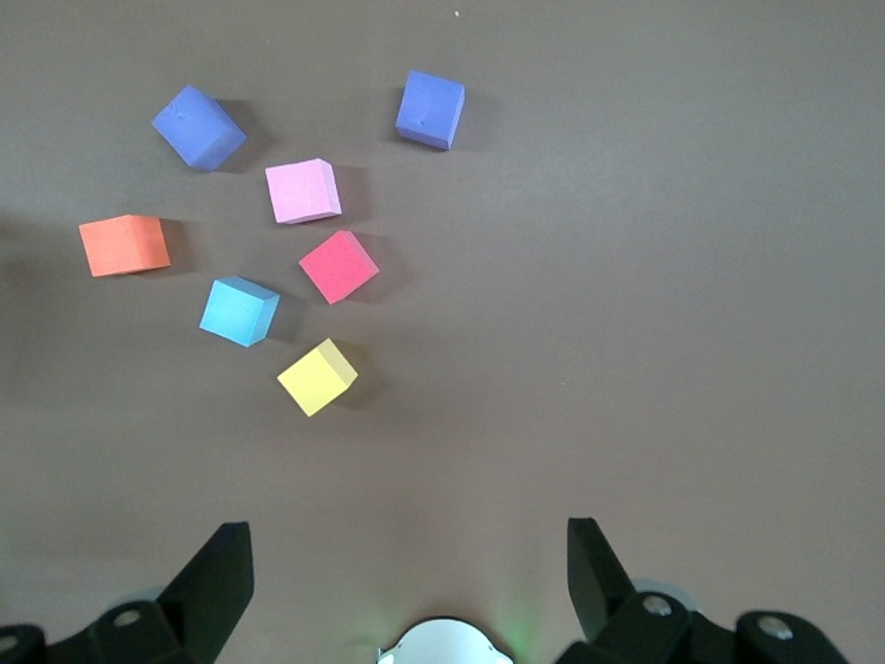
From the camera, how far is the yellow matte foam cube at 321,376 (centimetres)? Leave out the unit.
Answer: 61.8
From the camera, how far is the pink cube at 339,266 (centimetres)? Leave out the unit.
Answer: 59.8
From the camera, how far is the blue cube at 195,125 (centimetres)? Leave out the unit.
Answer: 57.7
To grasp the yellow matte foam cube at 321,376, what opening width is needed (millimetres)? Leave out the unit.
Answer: 77
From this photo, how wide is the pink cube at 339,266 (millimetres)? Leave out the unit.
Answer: 67
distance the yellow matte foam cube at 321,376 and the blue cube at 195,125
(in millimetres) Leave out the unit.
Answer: 307
